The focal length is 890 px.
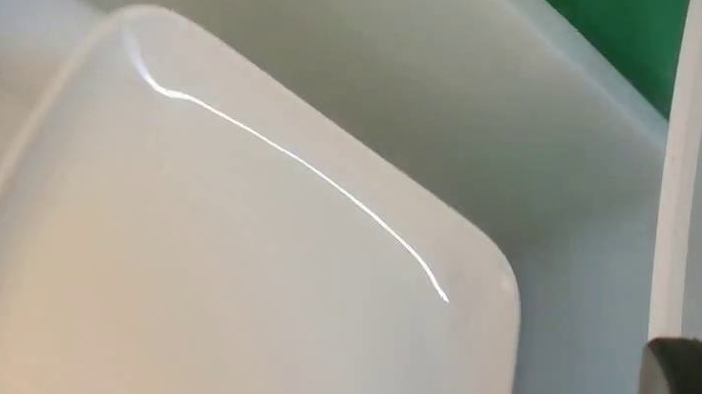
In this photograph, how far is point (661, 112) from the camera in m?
0.455

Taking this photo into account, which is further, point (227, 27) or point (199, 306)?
point (227, 27)

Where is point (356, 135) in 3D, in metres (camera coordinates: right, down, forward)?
(0.003, -0.032, 0.469)

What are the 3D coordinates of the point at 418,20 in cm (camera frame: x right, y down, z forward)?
(3.0, -7.8, 39.1)

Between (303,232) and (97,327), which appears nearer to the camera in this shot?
(97,327)

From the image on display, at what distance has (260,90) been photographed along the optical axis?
378 mm

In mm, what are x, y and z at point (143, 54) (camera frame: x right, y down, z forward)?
(-77, -53, 339)

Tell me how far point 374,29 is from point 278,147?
0.070 meters

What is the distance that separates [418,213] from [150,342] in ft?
0.484

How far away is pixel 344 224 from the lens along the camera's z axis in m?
0.403

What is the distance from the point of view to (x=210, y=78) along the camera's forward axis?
0.362 m

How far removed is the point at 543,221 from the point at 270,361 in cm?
19.7

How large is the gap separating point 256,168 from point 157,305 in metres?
0.073

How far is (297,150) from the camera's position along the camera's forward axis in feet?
1.283

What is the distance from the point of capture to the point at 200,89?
14.20 inches

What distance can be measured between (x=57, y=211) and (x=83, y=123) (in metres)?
0.032

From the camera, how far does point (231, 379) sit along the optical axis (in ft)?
1.150

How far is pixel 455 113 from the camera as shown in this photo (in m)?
0.437

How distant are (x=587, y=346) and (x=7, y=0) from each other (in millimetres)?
316

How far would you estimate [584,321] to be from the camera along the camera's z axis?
457mm
